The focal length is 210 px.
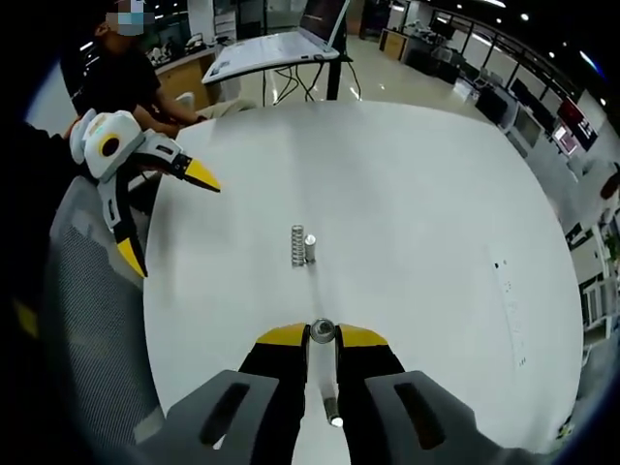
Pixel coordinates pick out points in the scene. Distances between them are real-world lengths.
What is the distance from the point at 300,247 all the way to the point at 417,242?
168 millimetres

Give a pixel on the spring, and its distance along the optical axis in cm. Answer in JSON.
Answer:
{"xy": [322, 331], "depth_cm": 12.6}

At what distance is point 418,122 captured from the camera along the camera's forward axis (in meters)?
0.430

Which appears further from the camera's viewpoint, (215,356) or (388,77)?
(388,77)

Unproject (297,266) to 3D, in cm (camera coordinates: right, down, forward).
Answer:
(-2.4, 3.8, 25.4)

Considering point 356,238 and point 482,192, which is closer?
point 356,238

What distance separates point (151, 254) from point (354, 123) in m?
0.465

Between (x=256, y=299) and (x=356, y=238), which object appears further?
(x=356, y=238)

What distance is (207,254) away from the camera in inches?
9.99

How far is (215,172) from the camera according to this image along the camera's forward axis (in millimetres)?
318

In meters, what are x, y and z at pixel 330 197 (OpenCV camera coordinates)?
(0.020, -0.059, 0.303)

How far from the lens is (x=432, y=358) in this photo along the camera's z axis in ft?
0.669

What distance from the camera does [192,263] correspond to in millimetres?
246

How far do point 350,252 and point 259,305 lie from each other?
134 mm

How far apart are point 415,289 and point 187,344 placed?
30.9cm

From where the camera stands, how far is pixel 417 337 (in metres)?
0.218

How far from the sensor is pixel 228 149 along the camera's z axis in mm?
345

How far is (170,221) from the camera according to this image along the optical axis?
0.273m
